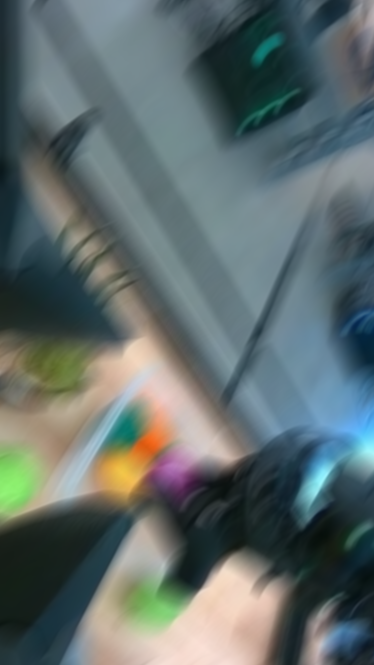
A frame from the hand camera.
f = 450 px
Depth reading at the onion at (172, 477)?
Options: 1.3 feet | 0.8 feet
1.3 feet

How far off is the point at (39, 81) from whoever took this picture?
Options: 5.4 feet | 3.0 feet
5.4 feet

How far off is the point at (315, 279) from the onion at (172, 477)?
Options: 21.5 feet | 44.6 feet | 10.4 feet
10.4 feet

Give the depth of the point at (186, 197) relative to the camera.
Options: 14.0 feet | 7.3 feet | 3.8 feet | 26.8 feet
7.3 feet

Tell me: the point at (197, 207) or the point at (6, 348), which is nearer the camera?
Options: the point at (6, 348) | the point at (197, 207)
the point at (6, 348)

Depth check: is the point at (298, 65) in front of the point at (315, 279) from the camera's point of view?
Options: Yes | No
Yes

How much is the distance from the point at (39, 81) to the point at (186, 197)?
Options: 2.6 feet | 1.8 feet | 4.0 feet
2.6 feet

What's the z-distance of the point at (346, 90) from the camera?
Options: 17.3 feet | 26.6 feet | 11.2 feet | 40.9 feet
11.2 feet

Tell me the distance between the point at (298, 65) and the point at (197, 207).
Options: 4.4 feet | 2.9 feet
2.9 feet

